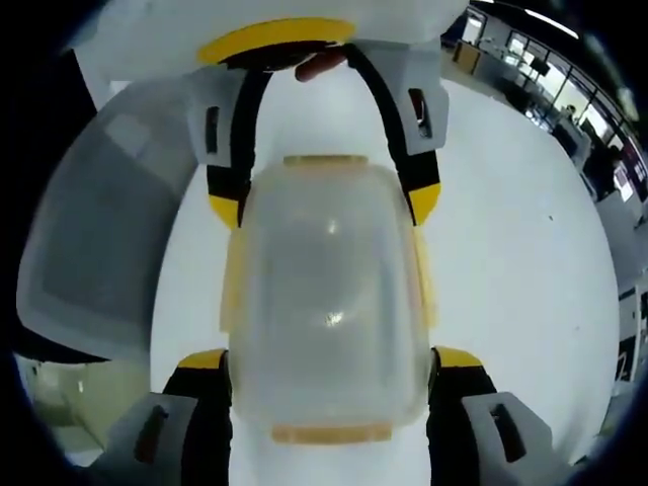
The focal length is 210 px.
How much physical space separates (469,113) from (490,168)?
0.196 meters

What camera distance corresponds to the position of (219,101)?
2.54 inches

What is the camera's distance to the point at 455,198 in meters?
0.227

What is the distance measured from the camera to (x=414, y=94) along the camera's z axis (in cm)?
6.7

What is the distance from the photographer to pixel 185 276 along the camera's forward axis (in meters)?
0.188

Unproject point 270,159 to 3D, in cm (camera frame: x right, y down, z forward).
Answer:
(-7.2, -11.3, 24.6)

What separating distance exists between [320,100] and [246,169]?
0.295 meters

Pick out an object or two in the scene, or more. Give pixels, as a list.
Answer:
- mesh chair [101,233]

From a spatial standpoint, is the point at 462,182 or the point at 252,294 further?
the point at 462,182

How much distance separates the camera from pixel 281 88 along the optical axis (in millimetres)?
333

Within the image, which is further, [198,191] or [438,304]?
[198,191]

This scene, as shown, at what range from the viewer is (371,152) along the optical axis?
0.252m

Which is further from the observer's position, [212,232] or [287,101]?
[287,101]

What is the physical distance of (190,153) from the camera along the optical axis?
25.6cm

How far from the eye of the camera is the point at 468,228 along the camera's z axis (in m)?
0.211

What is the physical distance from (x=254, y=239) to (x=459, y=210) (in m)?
0.226

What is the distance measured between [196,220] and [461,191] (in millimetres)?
326

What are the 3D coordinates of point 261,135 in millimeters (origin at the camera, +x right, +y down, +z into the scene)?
(-95, -165, 267)
